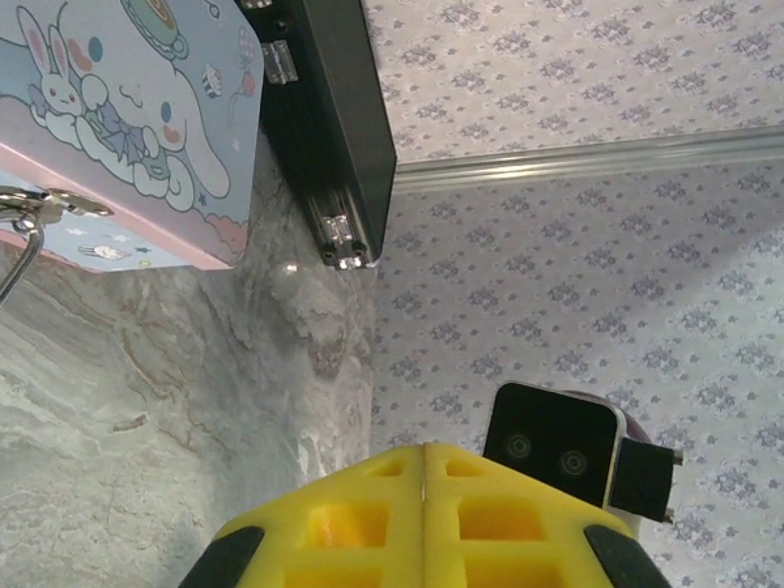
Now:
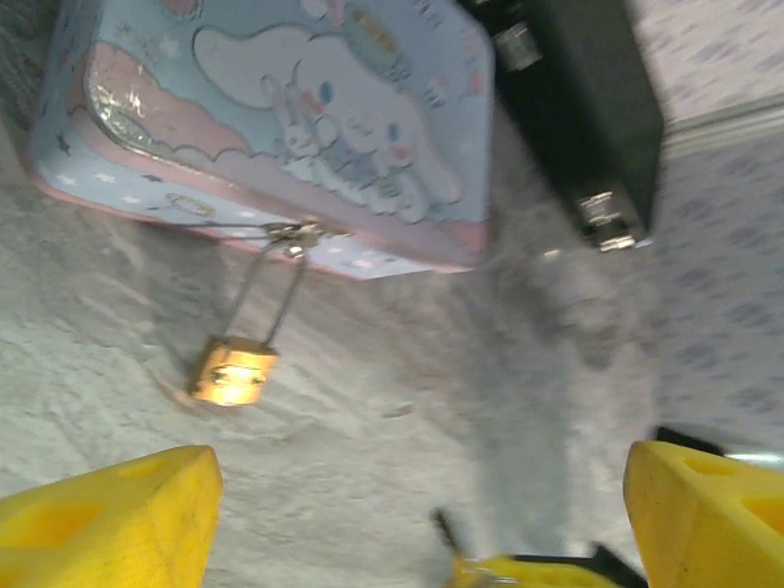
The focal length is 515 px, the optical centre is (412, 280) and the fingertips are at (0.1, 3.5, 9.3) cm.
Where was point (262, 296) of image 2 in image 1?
out of view
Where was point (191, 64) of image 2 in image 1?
out of view
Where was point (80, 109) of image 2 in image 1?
out of view
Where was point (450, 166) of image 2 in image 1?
[220, 160]
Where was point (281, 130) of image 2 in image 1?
[39, 75]
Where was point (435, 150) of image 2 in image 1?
[207, 141]
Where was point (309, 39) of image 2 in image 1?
out of view
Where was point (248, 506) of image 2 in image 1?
out of view
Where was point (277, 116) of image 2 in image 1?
[35, 59]
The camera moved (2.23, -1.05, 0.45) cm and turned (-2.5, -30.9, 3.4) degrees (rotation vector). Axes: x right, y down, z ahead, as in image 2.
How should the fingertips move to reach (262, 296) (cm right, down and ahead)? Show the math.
Match in image 1: out of view, so can't triangulate
Depth ≈ 24.0 cm
Right of the camera = (x - centre x) × depth / focal length = (262 - 412) × 24.0 / 515 = -7.0 cm
Down from the camera = (y - centre y) × depth / focal length = (296 - 280) × 24.0 / 515 = 0.7 cm
From the fingertips = (right, down, depth) - fingertips = (-7.0, 0.7, 24.0) - (0.1, 3.5, 9.3) = (-7.1, -2.8, 14.7) cm
Between the fingers? no
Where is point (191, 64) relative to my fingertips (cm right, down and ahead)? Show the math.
Match in image 1: out of view, so can't triangulate
Depth ≈ 14.5 cm
Right of the camera = (x - centre x) × depth / focal length = (191 - 412) × 14.5 / 515 = -6.2 cm
Down from the camera = (y - centre y) × depth / focal length = (64 - 280) × 14.5 / 515 = -6.1 cm
From the fingertips = (right, down, depth) - fingertips = (-6.2, -6.1, 14.5) - (0.1, 3.5, 9.3) = (-6.3, -9.6, 5.2) cm
Between the fingers? no
